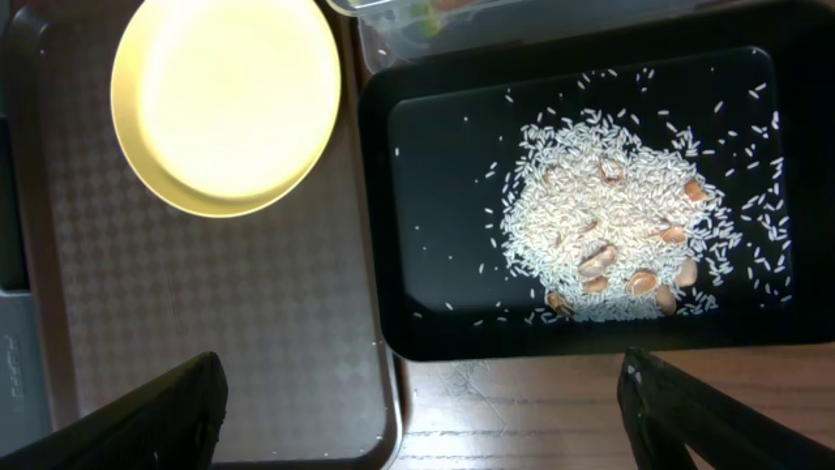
Operator: How far forward is the black tray at column 784, row 31, measured from the fingertips along where the gripper points? Tell me briefly.
Robot: About 199 millimetres.
Operator: how far forward must the claw go to be level with the brown serving tray at column 166, row 285
Tell me briefly.
Robot: About 220 millimetres, forward only.
Operator: Sideways move to line up with the brown serving tray at column 166, row 285, please. Tell me briefly.
Robot: 202 millimetres left, more or less.
Operator: The black tray at column 784, row 31 — left of the gripper or not? Write 1 for yes and 0 for no.
Robot: 0
